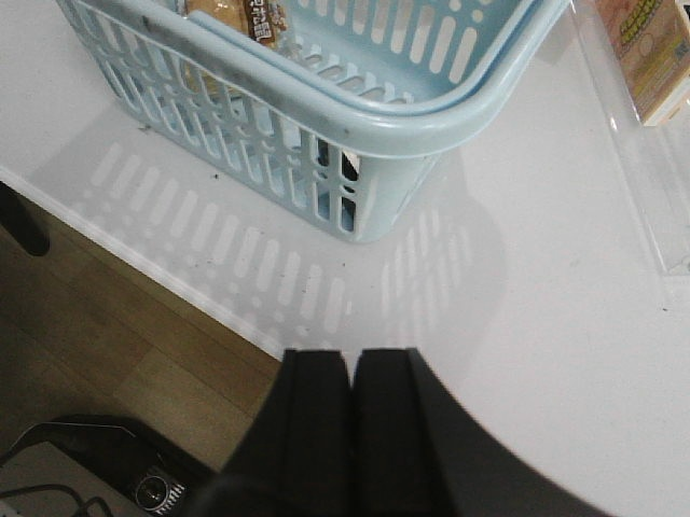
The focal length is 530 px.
### closer to camera: pixel column 266, row 471 or pixel column 436, row 45?
pixel column 266, row 471

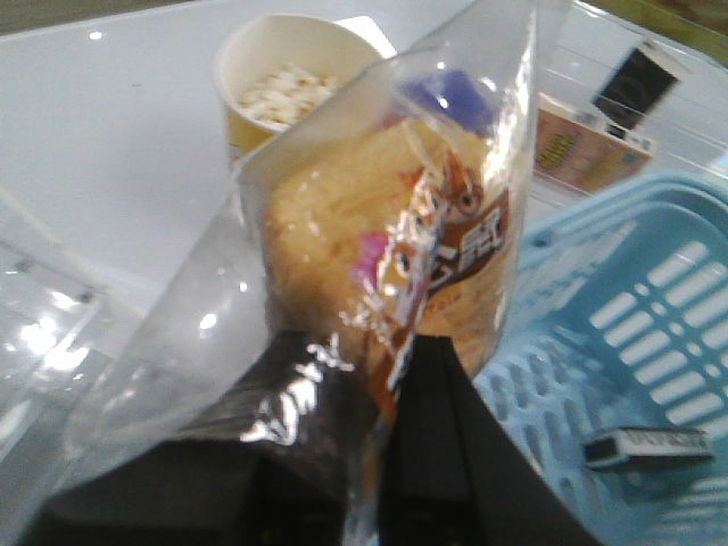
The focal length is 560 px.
### closer to camera: pixel column 381, row 123 or pixel column 225, row 159?
pixel column 381, row 123

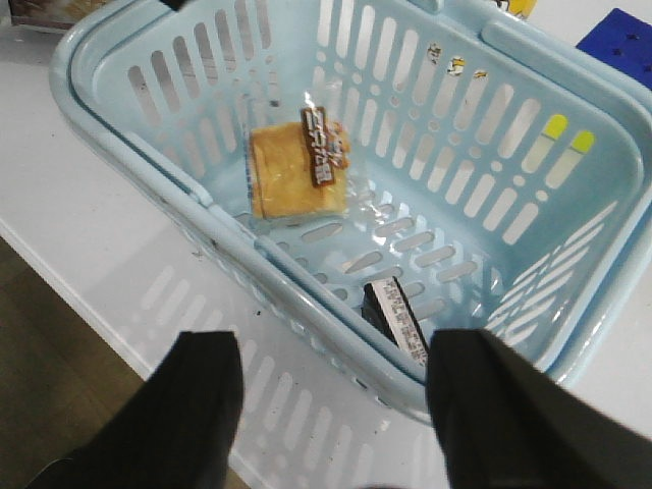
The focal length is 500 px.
### closer to camera: pixel column 270, row 176 or pixel column 71, row 414?
pixel column 270, row 176

